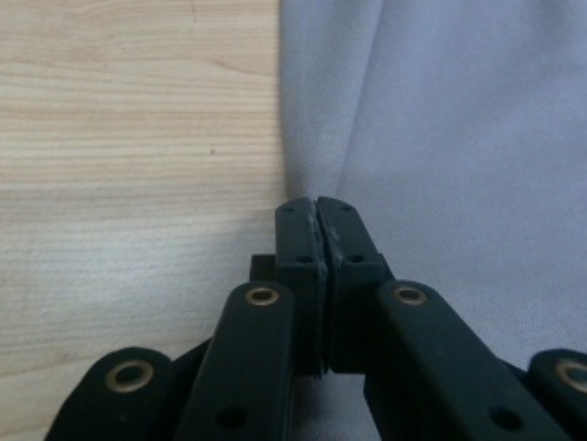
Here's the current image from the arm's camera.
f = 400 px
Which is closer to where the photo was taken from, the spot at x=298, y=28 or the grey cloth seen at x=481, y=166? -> the grey cloth seen at x=481, y=166
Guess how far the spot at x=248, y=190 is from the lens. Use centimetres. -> 12.2 centimetres
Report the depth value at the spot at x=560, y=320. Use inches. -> 4.0 inches
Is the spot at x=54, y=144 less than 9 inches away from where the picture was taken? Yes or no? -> yes
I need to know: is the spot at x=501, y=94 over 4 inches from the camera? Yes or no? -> yes
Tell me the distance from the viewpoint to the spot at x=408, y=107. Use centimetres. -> 14.0 centimetres
